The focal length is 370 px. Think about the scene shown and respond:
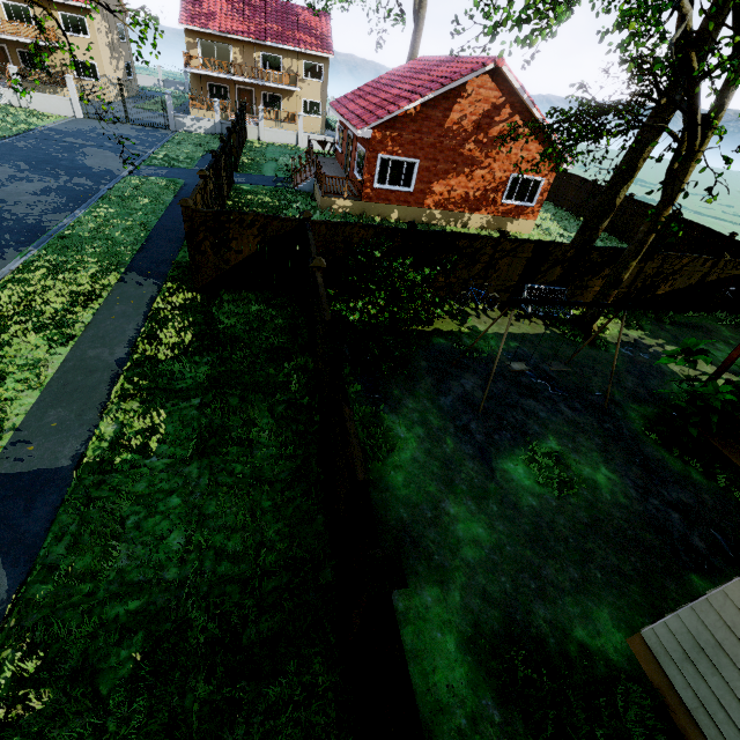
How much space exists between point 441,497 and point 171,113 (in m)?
35.3

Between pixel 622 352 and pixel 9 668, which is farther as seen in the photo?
pixel 622 352

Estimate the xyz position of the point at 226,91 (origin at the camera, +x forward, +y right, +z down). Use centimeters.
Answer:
(3622, -1409, -2722)

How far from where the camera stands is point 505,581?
220 inches

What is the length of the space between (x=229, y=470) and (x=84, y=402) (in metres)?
3.37

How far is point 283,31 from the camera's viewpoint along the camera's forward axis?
3484 centimetres

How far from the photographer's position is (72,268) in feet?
36.0

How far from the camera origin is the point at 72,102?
27.0 meters

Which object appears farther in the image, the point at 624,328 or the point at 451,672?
the point at 624,328

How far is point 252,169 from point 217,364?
63.0 feet

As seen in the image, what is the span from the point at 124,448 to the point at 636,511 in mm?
9526

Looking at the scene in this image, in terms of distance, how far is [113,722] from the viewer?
391 cm

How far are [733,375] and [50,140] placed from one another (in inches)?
1362

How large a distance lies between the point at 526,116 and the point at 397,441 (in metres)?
17.8

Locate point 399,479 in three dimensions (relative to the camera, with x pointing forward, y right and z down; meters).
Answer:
(6.70, 0.53, 1.98)

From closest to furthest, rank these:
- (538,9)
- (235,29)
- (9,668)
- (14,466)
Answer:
(9,668), (14,466), (538,9), (235,29)

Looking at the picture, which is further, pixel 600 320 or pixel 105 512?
pixel 600 320

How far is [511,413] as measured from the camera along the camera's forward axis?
872cm

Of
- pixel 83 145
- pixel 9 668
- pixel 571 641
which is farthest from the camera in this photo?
pixel 83 145

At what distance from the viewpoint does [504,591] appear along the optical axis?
5.46 m

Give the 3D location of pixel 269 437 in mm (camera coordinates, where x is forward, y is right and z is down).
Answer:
(7090, -1916, 1296)

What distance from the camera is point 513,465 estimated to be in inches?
294

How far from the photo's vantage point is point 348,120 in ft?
57.9
